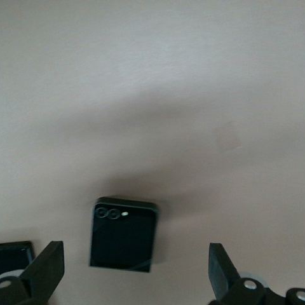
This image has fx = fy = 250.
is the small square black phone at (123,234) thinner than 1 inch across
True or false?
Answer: False.
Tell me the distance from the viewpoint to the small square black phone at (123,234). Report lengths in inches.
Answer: 10.7
